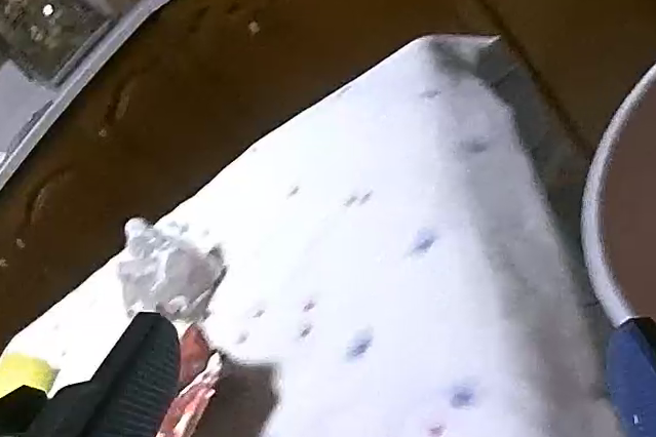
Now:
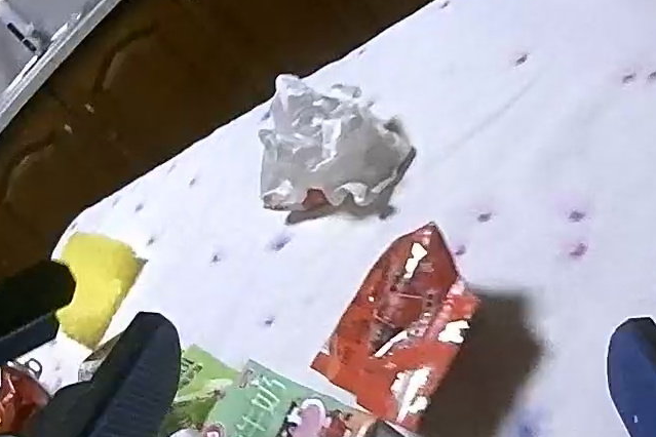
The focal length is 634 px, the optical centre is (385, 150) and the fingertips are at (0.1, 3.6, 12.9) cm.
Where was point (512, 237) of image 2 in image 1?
[272, 326]
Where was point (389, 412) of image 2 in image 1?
out of view
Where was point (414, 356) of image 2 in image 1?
[186, 406]
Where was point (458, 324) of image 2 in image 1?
[209, 387]
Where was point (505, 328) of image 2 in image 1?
[260, 387]
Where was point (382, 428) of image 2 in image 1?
out of view
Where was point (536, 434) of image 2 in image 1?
out of view
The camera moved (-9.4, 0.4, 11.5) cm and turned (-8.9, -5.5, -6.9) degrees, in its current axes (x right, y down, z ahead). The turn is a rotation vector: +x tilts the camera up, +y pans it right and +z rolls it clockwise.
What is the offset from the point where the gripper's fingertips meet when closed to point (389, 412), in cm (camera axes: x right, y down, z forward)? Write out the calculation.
Match in image 1: out of view, so can't triangulate
Depth ≈ 19.7 cm
Right of the camera ≈ 0.1 cm
Down from the camera ≈ 8.7 cm
From the fingertips = (right, down, depth) − fingertips = (0.1, 8.7, 19.7) − (0.1, 3.6, 12.9) = (0.0, 5.1, 6.8) cm
Between the fingers? no
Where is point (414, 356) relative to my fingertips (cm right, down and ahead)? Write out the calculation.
Match in image 1: (186, 406)
Lens distortion: too large to triangulate
Depth ≈ 20.7 cm
Right of the camera ≈ 1.0 cm
Down from the camera ≈ 7.0 cm
From the fingertips = (right, down, depth) − fingertips = (1.0, 7.0, 20.7) − (0.1, 3.6, 12.9) = (0.9, 3.4, 7.8) cm
Between the fingers? no
